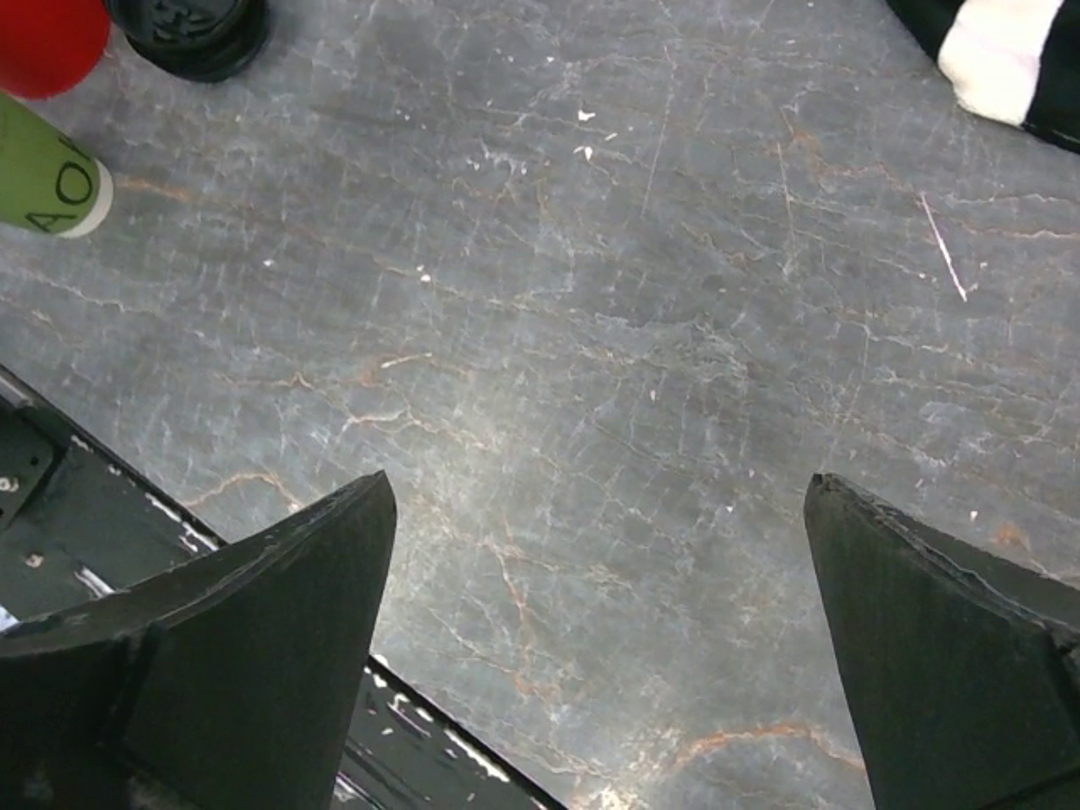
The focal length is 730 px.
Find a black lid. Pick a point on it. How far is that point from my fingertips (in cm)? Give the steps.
Where the fingertips would meet: at (597, 489), depth ≈ 15.0 cm
Black lid: at (199, 37), depth ≈ 46.8 cm
Forward = object depth − fingertip depth = 46.8 − 15.0 = 31.8 cm
Right of the fingertips ≈ -26.1 cm
Down from the fingertips ≈ -25.6 cm
Straight-line distance = √(forward² + right² + down²) = √(31.8² + (-26.1)² + (-25.6)²) = 48.5 cm
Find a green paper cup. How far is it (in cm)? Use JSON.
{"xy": [16, 176], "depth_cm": 42.7}
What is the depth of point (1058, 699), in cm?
6.6
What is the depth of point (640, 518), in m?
0.426
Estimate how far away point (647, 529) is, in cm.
42.5
